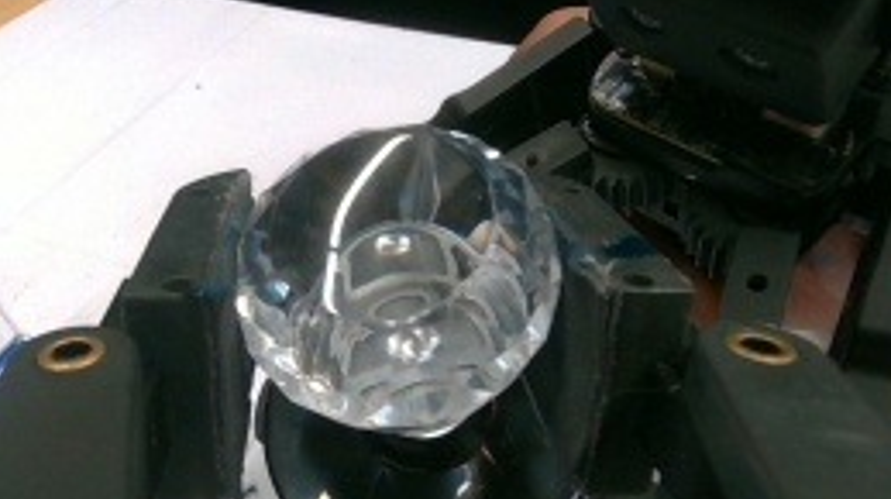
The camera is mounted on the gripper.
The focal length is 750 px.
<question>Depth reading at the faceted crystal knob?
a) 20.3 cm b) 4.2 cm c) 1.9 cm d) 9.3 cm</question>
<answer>d) 9.3 cm</answer>
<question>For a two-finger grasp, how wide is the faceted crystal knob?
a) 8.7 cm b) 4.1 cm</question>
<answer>b) 4.1 cm</answer>
